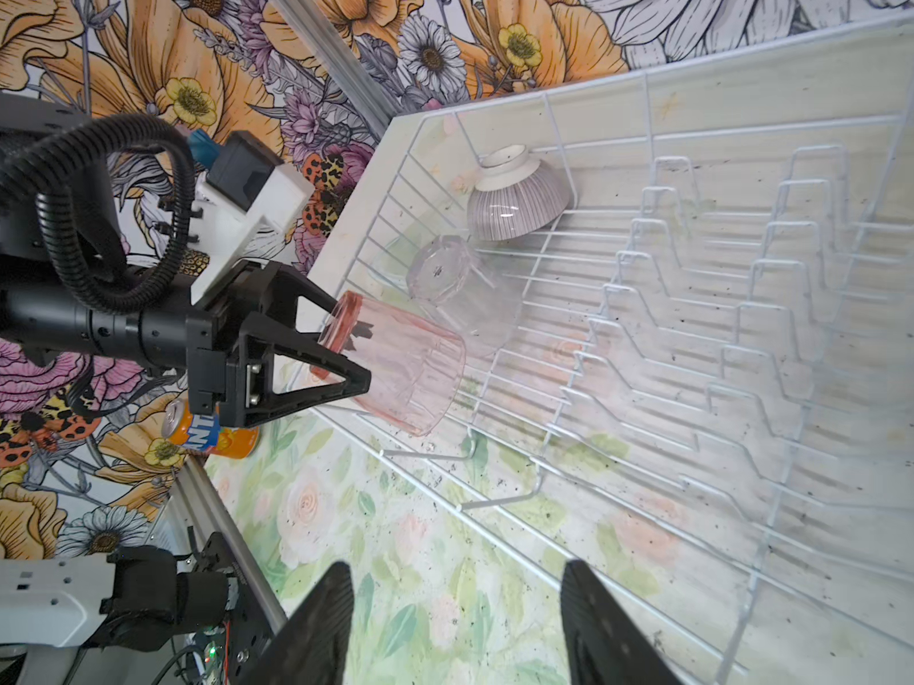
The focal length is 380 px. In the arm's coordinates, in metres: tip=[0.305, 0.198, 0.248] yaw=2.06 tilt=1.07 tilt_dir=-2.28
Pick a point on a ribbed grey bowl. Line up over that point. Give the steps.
Ribbed grey bowl: pixel (506, 212)
Going straight down, the gripper lands at: (638, 578)
Gap right in the picture ≈ -0.045 m
Gap up in the picture ≈ 0.300 m
Picture right, in the arm's axes = (cos(yaw), sin(yaw)) = (cos(2.06), sin(2.06)) = (-0.470, 0.883)
Picture up, in the arm's axes = (-sin(yaw), cos(yaw)) = (-0.883, -0.470)
Move = gap right × picture right + gap up × picture up = -0.045 × (-0.470, 0.883) + 0.300 × (-0.883, -0.470) = (-0.244, -0.181) m
Target = tip + move = (0.305, 0.198) + (-0.244, -0.181) = (0.061, 0.017) m
Length of the move = √((-0.244)² + (-0.181)²) = 0.304 m
Already lined up (within 0.02 m)? 0.304 ≥ 0.02, so no
